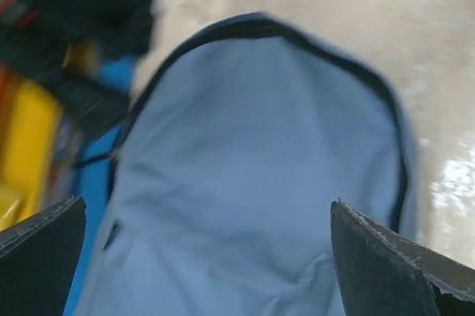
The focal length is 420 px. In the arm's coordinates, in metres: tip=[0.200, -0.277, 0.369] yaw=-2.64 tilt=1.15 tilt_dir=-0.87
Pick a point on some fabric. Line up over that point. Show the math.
Fabric: pixel (261, 126)
Going straight down, the gripper lands at: (344, 238)
Error right in the picture ≈ -0.054 m
Error up in the picture ≈ 0.101 m
Picture right, in the arm's axes = (cos(yaw), sin(yaw)) = (cos(-2.64), sin(-2.64)) = (-0.877, -0.481)
Picture up, in the arm's axes = (-sin(yaw), cos(yaw)) = (0.481, -0.877)
Move = error right * picture right + error up * picture up = -0.054 * (-0.877, -0.481) + 0.101 * (0.481, -0.877) = (0.096, -0.063) m
Goal = tip + move = (0.200, -0.277) + (0.096, -0.063) = (0.296, -0.340) m
Distance to move = sqrt(0.096^2 + (-0.063)^2) = 0.115 m
Lined up before the move (within 0.02 m)? 0.115 >= 0.02, so no
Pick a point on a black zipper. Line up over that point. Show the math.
Black zipper: pixel (249, 28)
Going straight down, the gripper lands at: (344, 238)
Error right in the picture ≈ -0.067 m
Error up in the picture ≈ 0.215 m
Picture right, in the arm's axes = (cos(yaw), sin(yaw)) = (cos(-2.64), sin(-2.64)) = (-0.877, -0.481)
Picture up, in the arm's axes = (-sin(yaw), cos(yaw)) = (0.481, -0.877)
Move = error right * picture right + error up * picture up = -0.067 * (-0.877, -0.481) + 0.215 * (0.481, -0.877) = (0.162, -0.156) m
Goal = tip + move = (0.200, -0.277) + (0.162, -0.156) = (0.362, -0.433) m
Distance to move = sqrt(0.162^2 + (-0.156)^2) = 0.225 m
Lined up before the move (within 0.02 m)? 0.225 >= 0.02, so no
